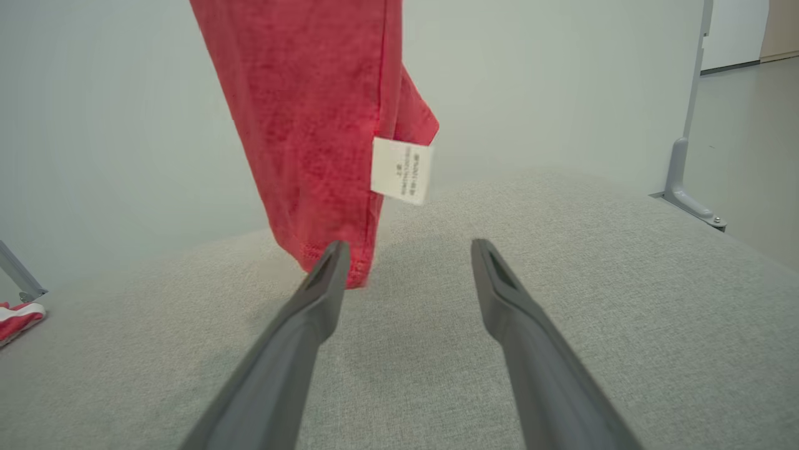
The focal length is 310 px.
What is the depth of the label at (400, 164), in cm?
14.1
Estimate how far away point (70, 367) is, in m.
0.32
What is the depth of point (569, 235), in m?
0.34
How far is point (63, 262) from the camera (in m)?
0.89
